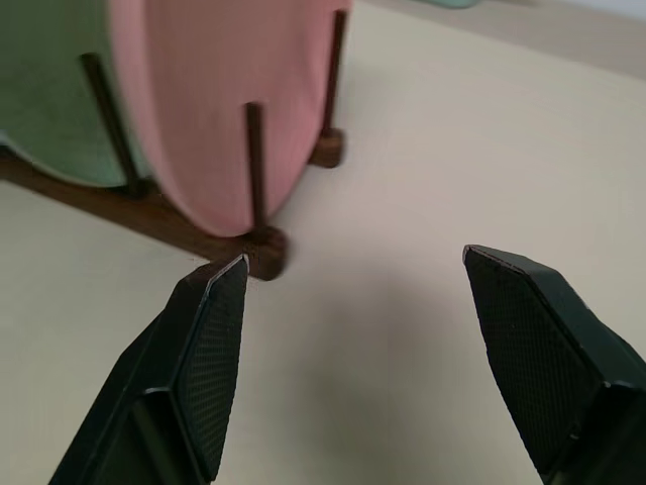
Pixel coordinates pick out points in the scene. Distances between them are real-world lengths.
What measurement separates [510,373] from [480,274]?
0.93 inches

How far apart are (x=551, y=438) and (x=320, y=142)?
221 millimetres

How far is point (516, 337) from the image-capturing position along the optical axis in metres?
0.076

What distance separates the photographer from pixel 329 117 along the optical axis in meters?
0.260

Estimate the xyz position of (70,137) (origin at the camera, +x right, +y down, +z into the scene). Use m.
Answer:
(-0.128, -0.054, 0.205)

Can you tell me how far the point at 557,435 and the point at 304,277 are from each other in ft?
0.526

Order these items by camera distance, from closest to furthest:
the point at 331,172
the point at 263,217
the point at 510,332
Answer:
the point at 510,332 < the point at 263,217 < the point at 331,172

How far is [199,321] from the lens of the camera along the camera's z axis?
0.222ft

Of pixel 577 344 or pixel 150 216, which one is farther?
pixel 150 216

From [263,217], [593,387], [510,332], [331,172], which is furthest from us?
[331,172]

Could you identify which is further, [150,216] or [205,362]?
[150,216]

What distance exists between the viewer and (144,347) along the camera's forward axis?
0.064 metres

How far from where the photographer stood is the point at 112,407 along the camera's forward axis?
57mm

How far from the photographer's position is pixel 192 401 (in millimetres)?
63

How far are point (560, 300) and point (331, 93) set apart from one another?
0.212 m

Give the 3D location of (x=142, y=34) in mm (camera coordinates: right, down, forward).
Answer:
(-44, -51, 98)

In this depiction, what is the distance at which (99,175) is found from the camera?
0.212 metres

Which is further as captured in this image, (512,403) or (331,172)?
(331,172)

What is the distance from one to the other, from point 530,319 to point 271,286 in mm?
156

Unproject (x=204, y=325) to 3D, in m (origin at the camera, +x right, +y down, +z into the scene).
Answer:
(-0.019, 0.014, 0.068)

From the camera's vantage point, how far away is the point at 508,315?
0.080m

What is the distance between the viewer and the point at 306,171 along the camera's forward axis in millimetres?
272

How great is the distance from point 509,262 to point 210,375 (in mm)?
63
